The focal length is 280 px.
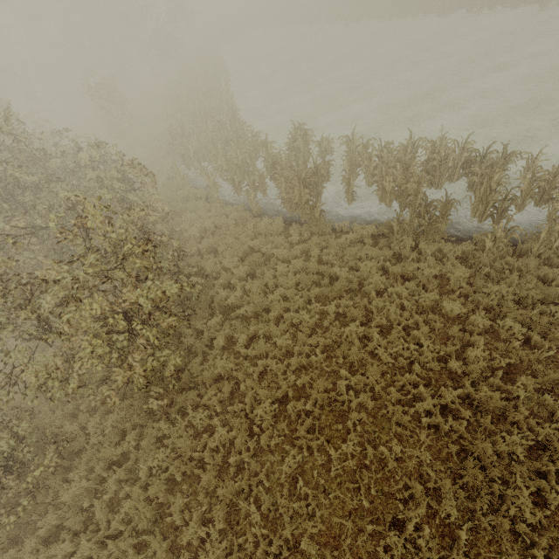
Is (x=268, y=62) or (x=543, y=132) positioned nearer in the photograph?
(x=543, y=132)

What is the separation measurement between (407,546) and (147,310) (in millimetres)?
6102

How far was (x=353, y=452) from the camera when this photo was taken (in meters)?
5.89

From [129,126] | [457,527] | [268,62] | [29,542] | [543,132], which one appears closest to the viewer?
[457,527]

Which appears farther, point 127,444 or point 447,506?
point 127,444

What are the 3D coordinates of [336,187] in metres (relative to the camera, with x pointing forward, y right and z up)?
(12.53, 2.56, 4.13)

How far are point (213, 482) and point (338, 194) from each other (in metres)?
10.9

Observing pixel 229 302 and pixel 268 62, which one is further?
pixel 268 62

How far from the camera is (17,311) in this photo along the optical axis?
5.33 meters

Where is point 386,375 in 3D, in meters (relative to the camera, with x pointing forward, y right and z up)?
(6.83, 2.62, -2.34)

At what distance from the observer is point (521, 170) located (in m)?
10.9

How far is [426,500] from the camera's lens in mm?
5039

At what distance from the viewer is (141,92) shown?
93.8 ft

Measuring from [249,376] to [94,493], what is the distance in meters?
4.42

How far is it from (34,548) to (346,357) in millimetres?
8100

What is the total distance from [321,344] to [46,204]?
28.4 ft

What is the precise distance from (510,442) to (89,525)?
29.0 feet

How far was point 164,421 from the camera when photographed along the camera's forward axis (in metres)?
7.20

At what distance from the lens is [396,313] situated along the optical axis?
7.54 metres

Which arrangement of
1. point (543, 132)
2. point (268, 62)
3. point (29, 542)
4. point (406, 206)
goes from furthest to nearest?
point (268, 62), point (543, 132), point (406, 206), point (29, 542)

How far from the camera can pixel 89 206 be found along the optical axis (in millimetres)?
4359

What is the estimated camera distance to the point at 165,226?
11250 mm

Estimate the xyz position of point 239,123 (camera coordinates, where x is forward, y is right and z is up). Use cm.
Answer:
(1518, -216, 847)
